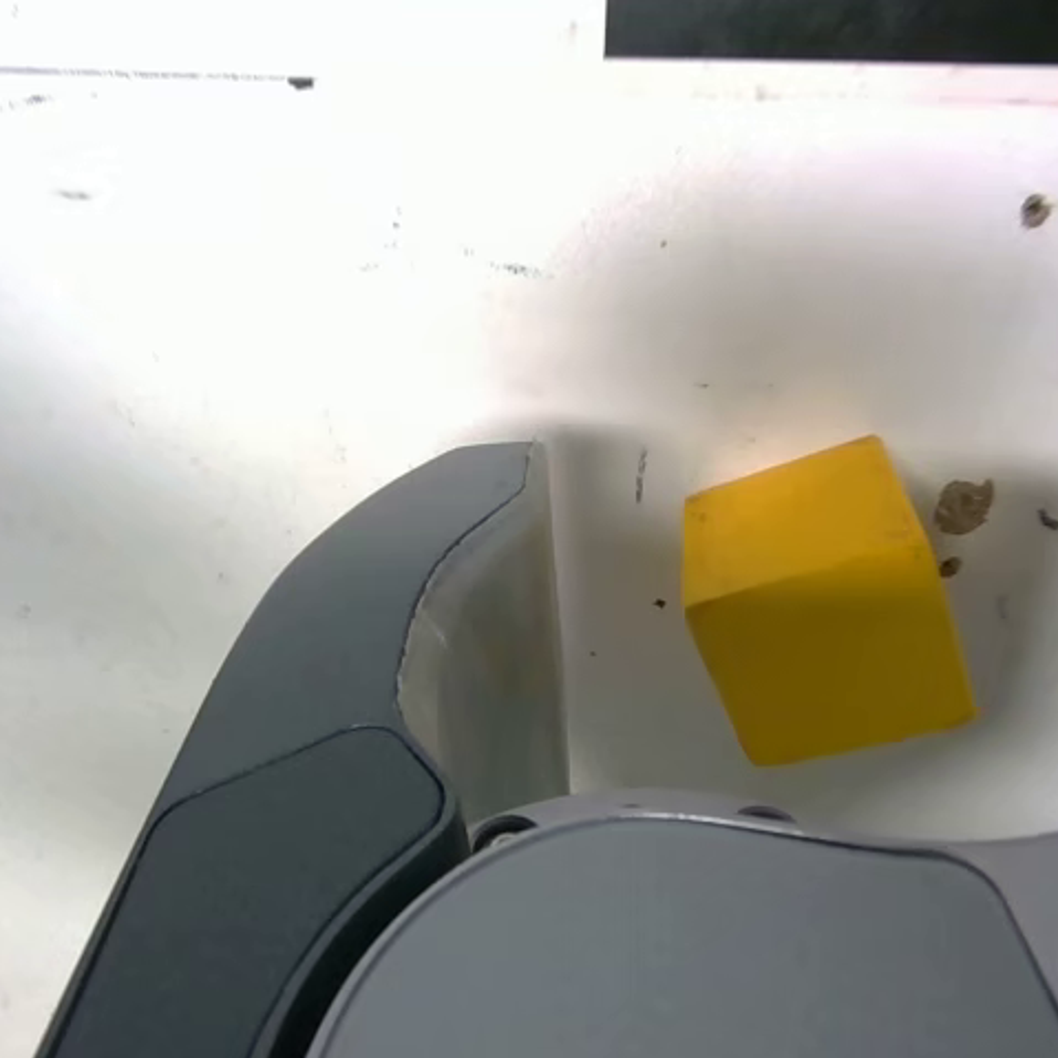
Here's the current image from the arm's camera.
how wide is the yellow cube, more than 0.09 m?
No
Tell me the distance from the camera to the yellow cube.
Estimated at 0.142 m.
